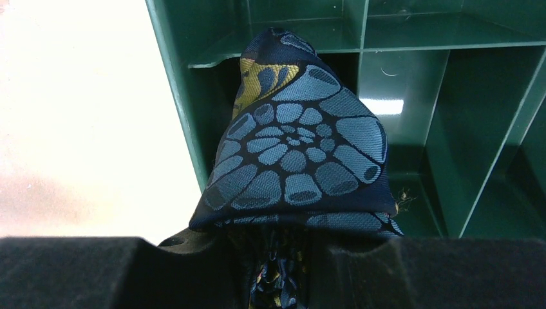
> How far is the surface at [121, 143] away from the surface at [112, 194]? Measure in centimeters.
6.2 cm
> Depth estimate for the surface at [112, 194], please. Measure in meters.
0.250 m
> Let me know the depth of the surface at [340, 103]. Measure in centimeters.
9.4 cm
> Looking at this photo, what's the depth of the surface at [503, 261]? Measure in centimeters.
3.2 cm
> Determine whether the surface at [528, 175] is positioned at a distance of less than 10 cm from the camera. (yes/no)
no
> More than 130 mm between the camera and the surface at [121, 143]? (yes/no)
yes
